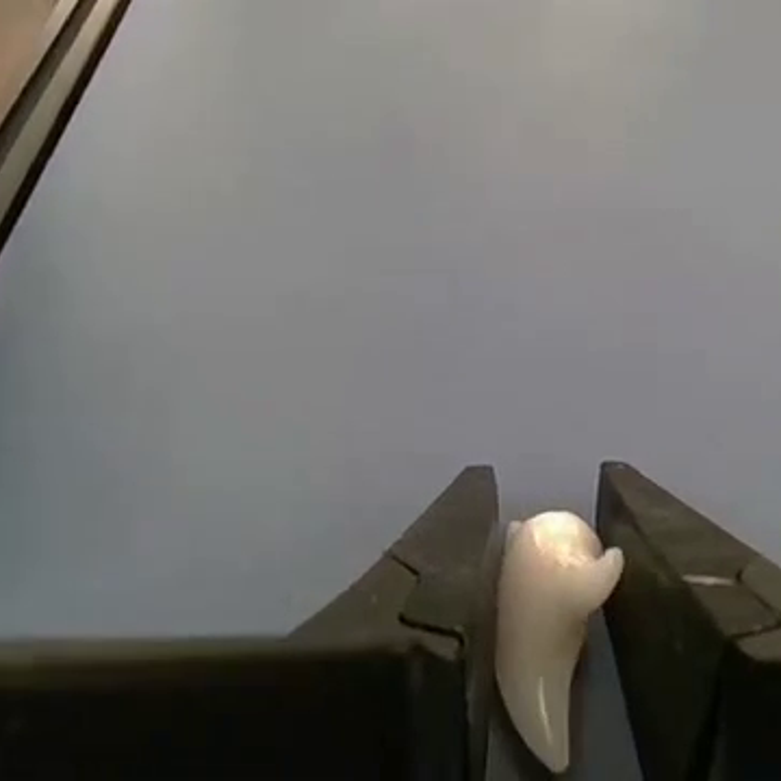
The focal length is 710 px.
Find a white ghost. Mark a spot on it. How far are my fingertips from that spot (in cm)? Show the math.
Where the fingertips would meet: at (551, 512), depth ~ 10.9 cm
White ghost: at (547, 619), depth ~ 9.3 cm
Forward = object depth - fingertip depth = 9.3 - 10.9 = -1.6 cm
Right of the fingertips ~ -0.2 cm
Down from the fingertips ~ 1.1 cm
Distance = sqrt(forward**2 + right**2 + down**2) = sqrt((-1.6)**2 + (-0.2)**2 + 1.1**2) = 2.0 cm
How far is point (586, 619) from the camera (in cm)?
9.6
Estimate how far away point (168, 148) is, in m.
0.18
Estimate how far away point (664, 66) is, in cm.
22.0
